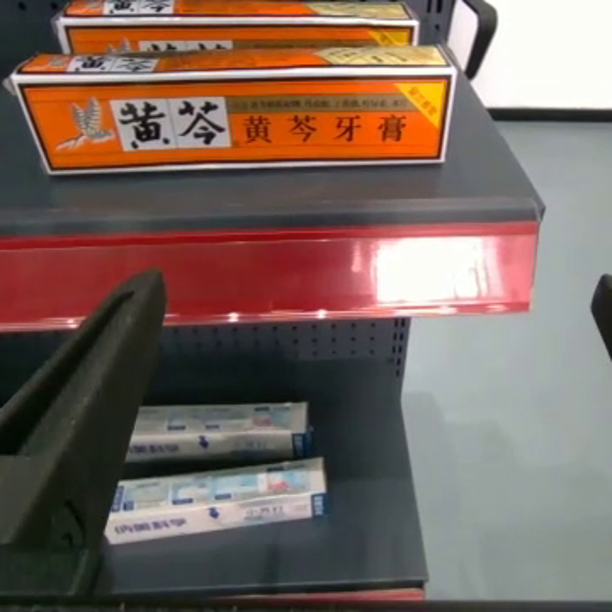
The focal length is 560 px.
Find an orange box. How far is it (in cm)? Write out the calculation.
Position in the image: (340, 104)
Opposite edges: (25, 115), (452, 103)
Size in the image = √((452 - 25)² + (115 - 103)²) = 427 px
Physical size ≈ 19.5 cm
Distance from the camera = focal length · physical size / size in the image = 560 · 19.5 / 427 = 25.6 cm
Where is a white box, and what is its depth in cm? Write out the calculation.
Position in the image: (186, 504)
Opposite edges: (211, 473), (218, 529)
Size in the image = √((218 - 211)² + (529 - 473)²) = 56 px
Physical size ≈ 6.1 cm
Distance from the camera = focal length · physical size / size in the image = 560 · 6.1 / 56 = 61.0 cm
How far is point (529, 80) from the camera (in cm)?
245.5
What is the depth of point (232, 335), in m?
0.699
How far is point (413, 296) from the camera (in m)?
0.260
